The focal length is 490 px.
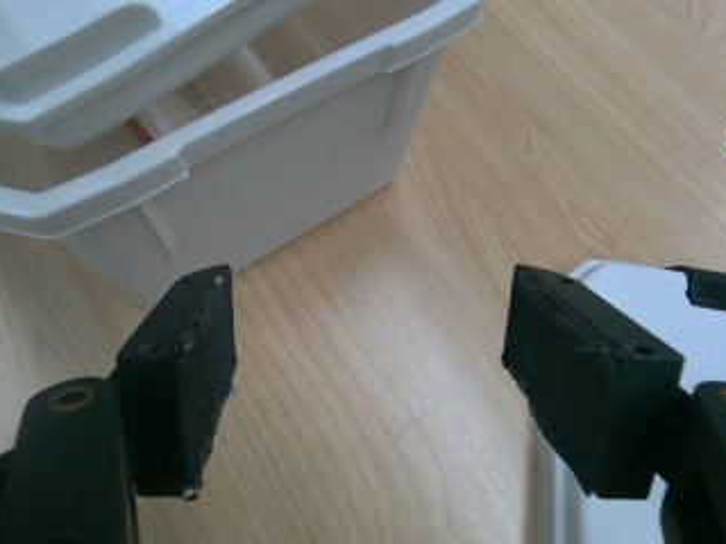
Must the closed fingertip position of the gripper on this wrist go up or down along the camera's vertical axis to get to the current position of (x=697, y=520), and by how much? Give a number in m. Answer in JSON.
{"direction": "down", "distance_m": 0.024}

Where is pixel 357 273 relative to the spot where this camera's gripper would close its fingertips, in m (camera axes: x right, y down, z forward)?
(-0.004, -0.006, 0.149)

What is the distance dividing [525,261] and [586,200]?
5.7cm

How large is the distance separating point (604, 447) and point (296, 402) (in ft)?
0.586

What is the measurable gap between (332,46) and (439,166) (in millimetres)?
105

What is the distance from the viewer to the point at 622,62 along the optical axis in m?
0.336

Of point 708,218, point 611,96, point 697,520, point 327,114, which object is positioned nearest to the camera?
point 697,520

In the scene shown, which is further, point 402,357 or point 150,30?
point 402,357

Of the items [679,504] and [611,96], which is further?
[611,96]

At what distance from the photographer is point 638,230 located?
0.949 ft

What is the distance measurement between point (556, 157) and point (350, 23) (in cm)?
15.5

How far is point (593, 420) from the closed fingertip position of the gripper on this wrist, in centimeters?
5.2

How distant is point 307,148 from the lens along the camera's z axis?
0.597ft

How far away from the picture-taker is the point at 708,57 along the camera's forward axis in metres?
0.344

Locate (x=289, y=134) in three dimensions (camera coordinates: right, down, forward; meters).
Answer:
(-0.025, -0.047, 0.166)

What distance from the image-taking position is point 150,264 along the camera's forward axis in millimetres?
185

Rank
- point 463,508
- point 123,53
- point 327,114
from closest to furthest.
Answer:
point 123,53 < point 327,114 < point 463,508

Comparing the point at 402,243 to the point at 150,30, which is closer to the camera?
the point at 150,30

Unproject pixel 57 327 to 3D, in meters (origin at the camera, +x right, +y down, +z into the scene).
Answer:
(-0.153, 0.028, 0.235)

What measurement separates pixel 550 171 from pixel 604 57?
0.103 meters

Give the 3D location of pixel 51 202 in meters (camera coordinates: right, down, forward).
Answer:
(-0.081, -0.018, 0.122)

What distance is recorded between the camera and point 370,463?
22.9 cm

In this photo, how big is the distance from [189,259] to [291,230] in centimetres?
5.7

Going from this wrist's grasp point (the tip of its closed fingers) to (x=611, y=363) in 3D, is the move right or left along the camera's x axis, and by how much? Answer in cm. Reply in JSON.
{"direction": "right", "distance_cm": 3.4}

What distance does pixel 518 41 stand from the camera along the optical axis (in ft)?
1.094

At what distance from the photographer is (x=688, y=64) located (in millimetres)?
340

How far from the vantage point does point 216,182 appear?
163mm
